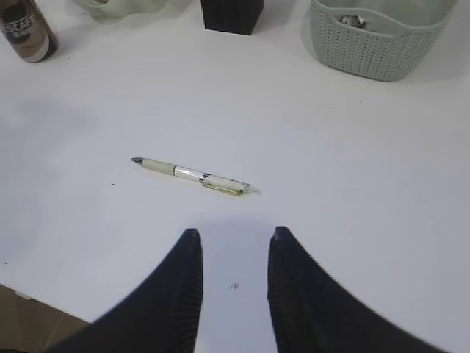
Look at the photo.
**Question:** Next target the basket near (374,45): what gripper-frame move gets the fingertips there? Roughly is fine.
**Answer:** Right: 6 inches / up: 1 inch / forward: 12 inches.

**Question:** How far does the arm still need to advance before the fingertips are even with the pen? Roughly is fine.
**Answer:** Roughly 10 inches.

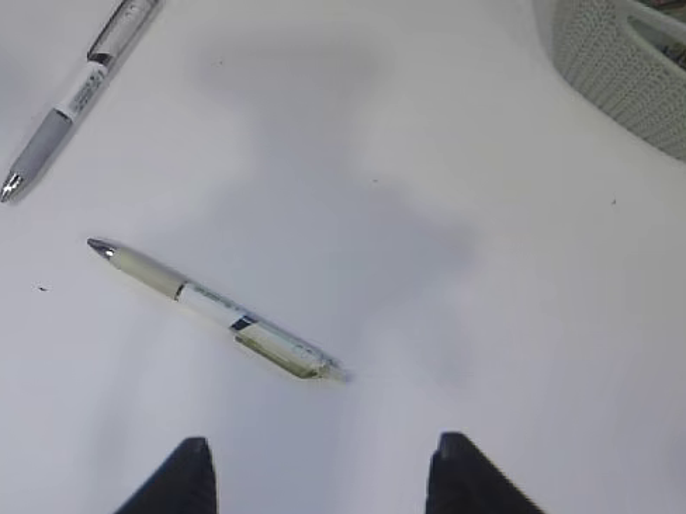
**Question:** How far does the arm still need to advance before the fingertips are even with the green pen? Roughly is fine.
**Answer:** Roughly 9 inches.

